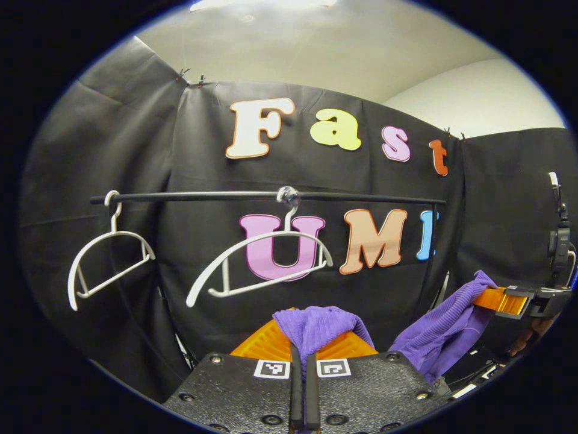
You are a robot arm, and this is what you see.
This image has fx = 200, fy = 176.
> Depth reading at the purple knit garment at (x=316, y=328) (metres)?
0.095
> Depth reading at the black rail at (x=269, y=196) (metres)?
0.330
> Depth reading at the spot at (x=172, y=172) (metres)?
0.617
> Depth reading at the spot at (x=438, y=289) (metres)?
0.785
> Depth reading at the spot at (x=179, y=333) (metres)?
0.603
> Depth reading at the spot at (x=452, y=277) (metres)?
0.786
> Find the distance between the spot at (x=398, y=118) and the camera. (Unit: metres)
0.786
